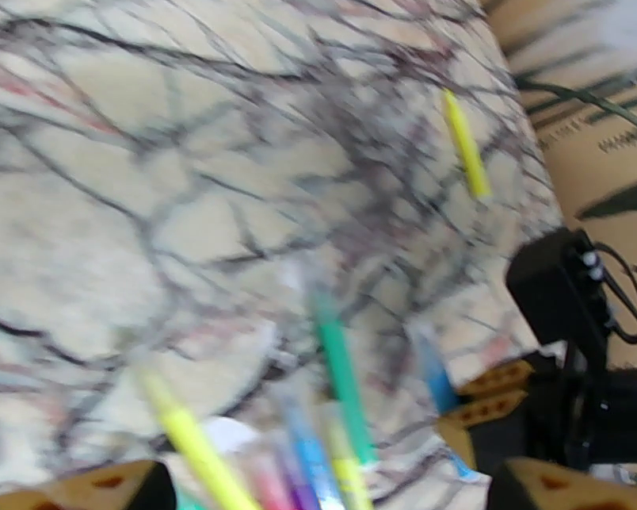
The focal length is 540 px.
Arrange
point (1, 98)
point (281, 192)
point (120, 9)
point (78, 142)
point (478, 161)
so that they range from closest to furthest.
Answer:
point (1, 98)
point (78, 142)
point (120, 9)
point (281, 192)
point (478, 161)

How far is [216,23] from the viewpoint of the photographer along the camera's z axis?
12.88 inches

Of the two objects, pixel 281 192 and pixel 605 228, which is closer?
pixel 281 192

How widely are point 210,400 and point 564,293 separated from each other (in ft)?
0.594

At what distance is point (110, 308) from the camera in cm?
23.6

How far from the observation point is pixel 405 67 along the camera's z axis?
1.597 ft

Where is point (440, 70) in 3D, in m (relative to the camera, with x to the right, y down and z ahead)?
(0.131, -0.197, 0.537)

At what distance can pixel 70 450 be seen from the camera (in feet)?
0.669

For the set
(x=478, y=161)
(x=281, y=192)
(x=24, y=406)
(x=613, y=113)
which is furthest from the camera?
(x=613, y=113)

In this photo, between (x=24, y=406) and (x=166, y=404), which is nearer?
(x=24, y=406)

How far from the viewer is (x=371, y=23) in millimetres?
466

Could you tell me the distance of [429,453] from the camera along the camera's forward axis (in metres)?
0.370

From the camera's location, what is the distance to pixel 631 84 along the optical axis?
636 millimetres

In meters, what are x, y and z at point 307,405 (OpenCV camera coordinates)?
(-0.007, 0.089, 0.305)

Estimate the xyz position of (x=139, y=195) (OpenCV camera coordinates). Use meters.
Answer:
(-0.093, -0.030, 0.261)

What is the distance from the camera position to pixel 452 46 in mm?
584

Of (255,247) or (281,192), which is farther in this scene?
(281,192)

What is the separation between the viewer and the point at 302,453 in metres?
0.279

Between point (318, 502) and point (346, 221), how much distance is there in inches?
7.45

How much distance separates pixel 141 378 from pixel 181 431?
3.1 cm

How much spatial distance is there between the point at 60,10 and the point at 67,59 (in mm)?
34

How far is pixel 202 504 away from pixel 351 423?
0.110 metres

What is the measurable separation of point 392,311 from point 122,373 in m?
0.207
